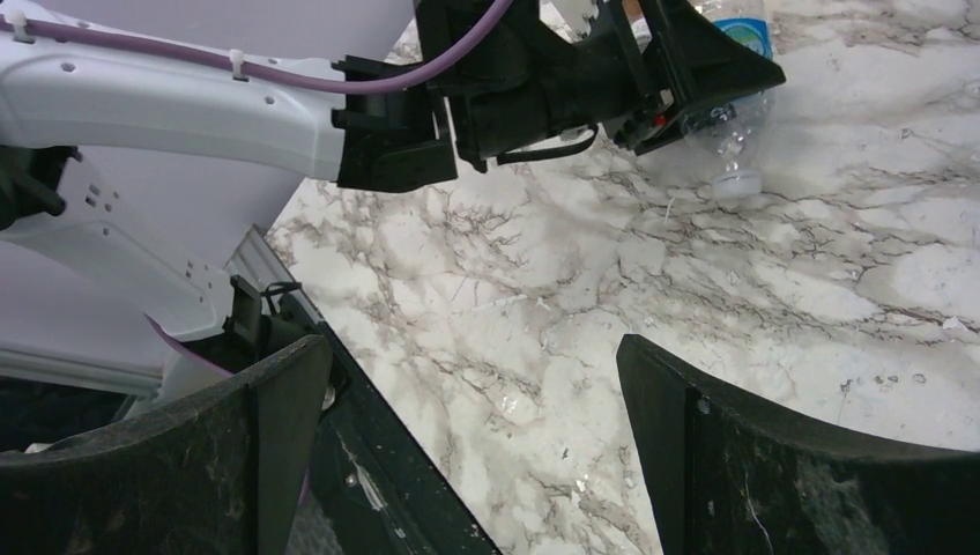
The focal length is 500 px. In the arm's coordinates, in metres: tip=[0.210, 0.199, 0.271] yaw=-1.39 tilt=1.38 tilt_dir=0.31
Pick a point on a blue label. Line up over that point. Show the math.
Blue label: pixel (747, 29)
Spot straight below the gripper: (689, 446)
Gap right in the picture ≈ 0.107 m
Gap up in the picture ≈ 0.250 m
Picture right, in the arm's axes = (cos(yaw), sin(yaw)) = (cos(-1.39), sin(-1.39)) = (0.180, -0.984)
Picture up, in the arm's axes = (-sin(yaw), cos(yaw)) = (0.984, 0.180)
Move = gap right × picture right + gap up × picture up = 0.107 × (0.180, -0.984) + 0.250 × (0.984, 0.180) = (0.265, -0.060) m
Target = tip + move = (0.210, 0.199) + (0.265, -0.060) = (0.475, 0.139) m
Length of the move = √(0.265² + (-0.060)²) = 0.272 m
Already lined up (within 0.02 m)? 0.272 ≥ 0.02, so no
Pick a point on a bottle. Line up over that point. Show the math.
Bottle: pixel (722, 130)
Spot straight below the gripper: (689, 446)
Gap right in the picture ≈ 0.072 m
Gap up in the picture ≈ 0.241 m
Picture right, in the arm's axes = (cos(yaw), sin(yaw)) = (cos(-1.39), sin(-1.39)) = (0.180, -0.984)
Picture up, in the arm's axes = (-sin(yaw), cos(yaw)) = (0.984, 0.180)
Move = gap right × picture right + gap up × picture up = 0.072 × (0.180, -0.984) + 0.241 × (0.984, 0.180) = (0.250, -0.027) m
Target = tip + move = (0.210, 0.199) + (0.250, -0.027) = (0.460, 0.172) m
Length of the move = √(0.250² + (-0.027)²) = 0.251 m
Already lined up (within 0.02 m)? 0.251 ≥ 0.02, so no
